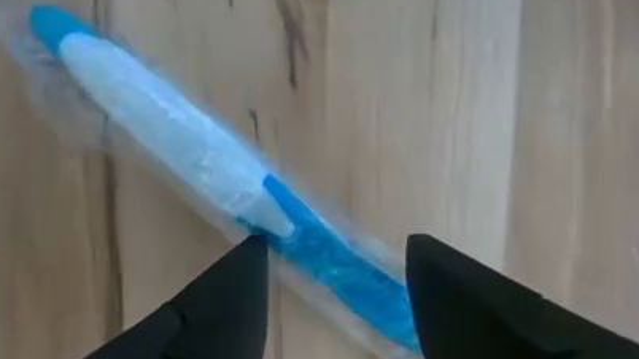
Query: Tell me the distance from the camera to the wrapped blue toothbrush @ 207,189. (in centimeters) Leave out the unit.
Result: 10.6
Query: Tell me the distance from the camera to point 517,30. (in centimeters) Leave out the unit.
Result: 11.6
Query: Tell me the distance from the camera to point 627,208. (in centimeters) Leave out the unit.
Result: 12.2
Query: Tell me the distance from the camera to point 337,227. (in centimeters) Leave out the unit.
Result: 11.5
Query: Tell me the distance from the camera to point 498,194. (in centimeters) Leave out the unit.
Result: 11.8
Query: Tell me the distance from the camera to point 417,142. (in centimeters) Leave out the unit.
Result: 11.6
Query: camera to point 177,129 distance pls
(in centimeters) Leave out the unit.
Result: 10.3
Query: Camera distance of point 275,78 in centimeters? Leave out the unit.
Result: 11.1
